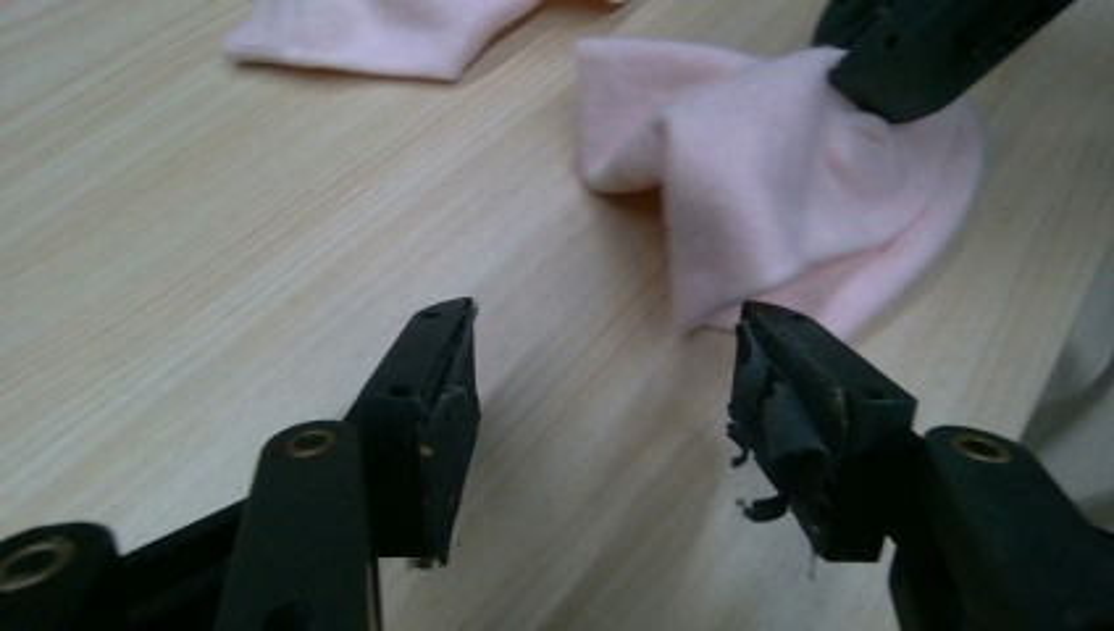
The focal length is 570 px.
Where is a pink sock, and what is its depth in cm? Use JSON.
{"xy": [818, 193], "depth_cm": 11.0}
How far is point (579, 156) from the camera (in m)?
0.14
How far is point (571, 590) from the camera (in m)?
0.10
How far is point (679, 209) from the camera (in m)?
0.10
